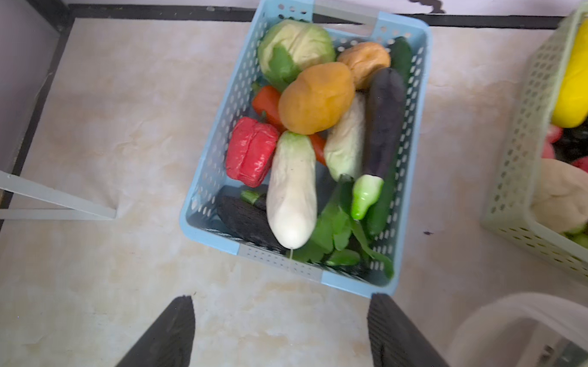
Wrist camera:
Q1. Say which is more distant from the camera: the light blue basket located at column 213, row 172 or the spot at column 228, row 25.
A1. spot at column 228, row 25

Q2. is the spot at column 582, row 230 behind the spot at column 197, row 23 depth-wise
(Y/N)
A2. N.

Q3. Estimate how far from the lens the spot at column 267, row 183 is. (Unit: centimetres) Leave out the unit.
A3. 37

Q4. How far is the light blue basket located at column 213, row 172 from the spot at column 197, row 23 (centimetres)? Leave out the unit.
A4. 26

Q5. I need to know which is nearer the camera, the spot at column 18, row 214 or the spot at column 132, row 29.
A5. spot at column 18, row 214

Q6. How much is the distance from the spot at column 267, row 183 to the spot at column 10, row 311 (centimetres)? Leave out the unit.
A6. 33

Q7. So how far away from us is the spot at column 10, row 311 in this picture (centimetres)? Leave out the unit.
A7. 33

